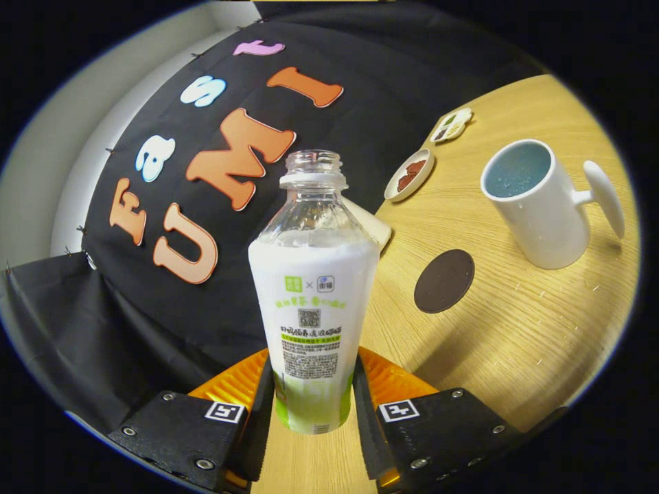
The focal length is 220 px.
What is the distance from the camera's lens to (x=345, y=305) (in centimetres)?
8.8

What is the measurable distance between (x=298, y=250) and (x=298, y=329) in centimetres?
3.9

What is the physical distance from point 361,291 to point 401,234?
16.07 inches

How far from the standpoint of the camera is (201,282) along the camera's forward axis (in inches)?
29.63

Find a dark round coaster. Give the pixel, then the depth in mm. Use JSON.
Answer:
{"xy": [444, 281], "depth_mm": 262}

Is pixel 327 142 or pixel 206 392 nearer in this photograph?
pixel 206 392

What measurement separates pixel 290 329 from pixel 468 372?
179 millimetres

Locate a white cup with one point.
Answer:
(538, 206)

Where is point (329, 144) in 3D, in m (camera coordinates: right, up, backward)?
(0.007, 0.391, -0.675)

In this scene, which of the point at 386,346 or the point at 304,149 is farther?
the point at 304,149

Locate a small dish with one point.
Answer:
[410, 174]

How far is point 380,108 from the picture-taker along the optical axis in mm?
661

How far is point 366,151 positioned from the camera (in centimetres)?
69.1

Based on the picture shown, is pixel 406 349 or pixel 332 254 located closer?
pixel 332 254

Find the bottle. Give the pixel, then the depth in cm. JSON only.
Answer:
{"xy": [314, 302], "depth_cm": 8.4}

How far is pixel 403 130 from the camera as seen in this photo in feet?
2.25

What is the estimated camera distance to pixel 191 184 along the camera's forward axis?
2.184ft

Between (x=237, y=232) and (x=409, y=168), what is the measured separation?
1.991ft

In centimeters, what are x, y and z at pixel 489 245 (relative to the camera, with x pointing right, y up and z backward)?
(19.7, 0.4, -22.6)

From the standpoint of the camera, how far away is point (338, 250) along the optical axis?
0.08 meters

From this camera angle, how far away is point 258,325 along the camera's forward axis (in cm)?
80.4
